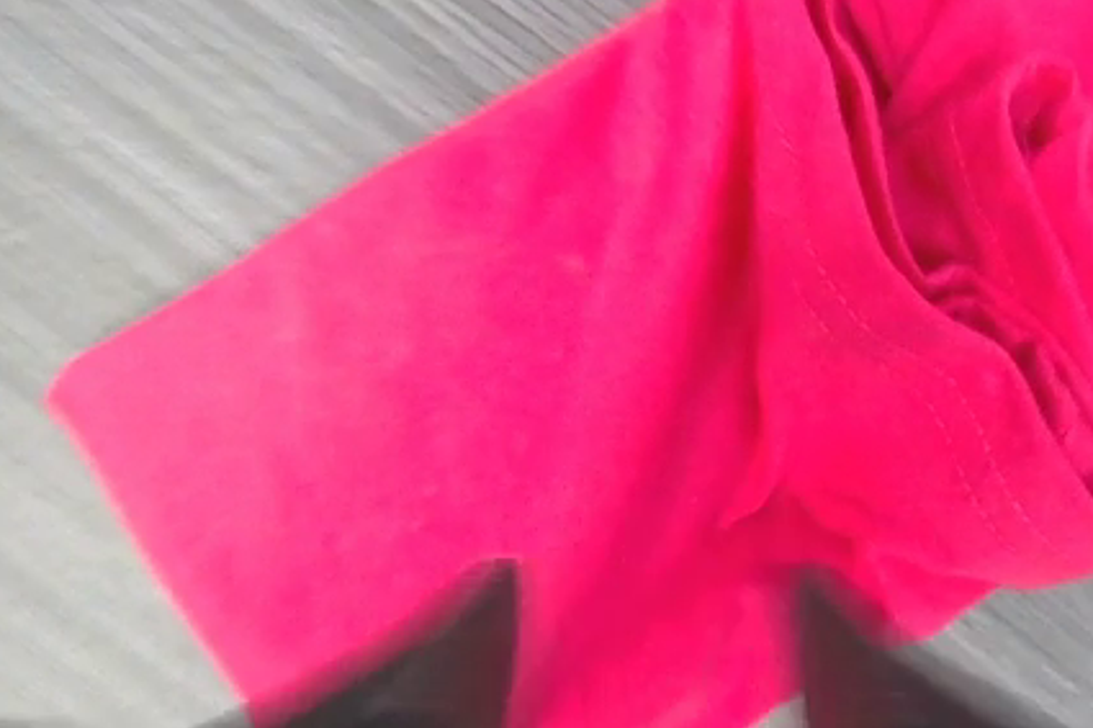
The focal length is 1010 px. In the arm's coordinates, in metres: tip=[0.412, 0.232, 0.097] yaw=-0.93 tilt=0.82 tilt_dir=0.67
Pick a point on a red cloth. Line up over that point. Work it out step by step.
Red cloth: pixel (983, 155)
Spot straight below the gripper: (664, 538)
Offset right in the picture ≈ 0.059 m
Offset up in the picture ≈ 0.074 m
Picture right, in the arm's axes = (cos(yaw), sin(yaw)) = (cos(-0.93), sin(-0.93)) = (0.598, -0.802)
Picture up, in the arm's axes = (-sin(yaw), cos(yaw)) = (0.802, 0.598)
Move = offset right × picture right + offset up × picture up = 0.059 × (0.598, -0.802) + 0.074 × (0.802, 0.598) = (0.095, -0.003) m
New position = tip + move = (0.412, 0.232) + (0.095, -0.003) = (0.507, 0.229) m
Distance to move = √(0.095² + (-0.003)²) = 0.095 m
Lined up before the move (within 0.02 m)? 0.095 ≥ 0.02, so no
